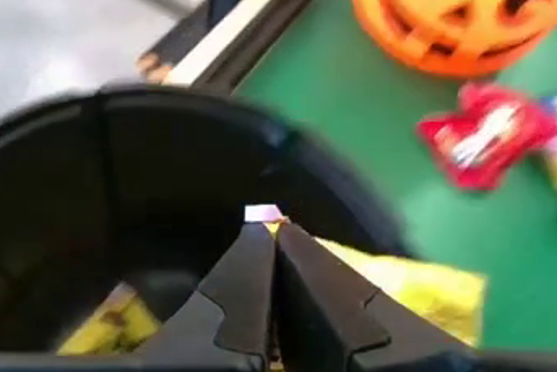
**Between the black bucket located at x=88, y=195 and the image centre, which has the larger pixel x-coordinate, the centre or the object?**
the centre

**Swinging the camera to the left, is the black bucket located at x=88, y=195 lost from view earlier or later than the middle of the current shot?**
later

